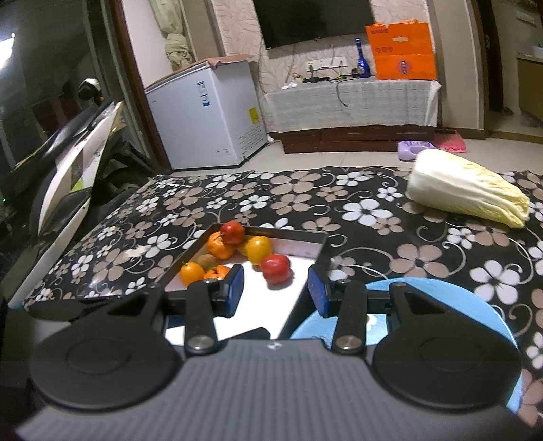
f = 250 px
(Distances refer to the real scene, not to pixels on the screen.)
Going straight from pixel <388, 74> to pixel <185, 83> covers 1.47 metres.
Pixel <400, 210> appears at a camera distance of 0.35 metres.
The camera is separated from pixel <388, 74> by 1.34 metres.
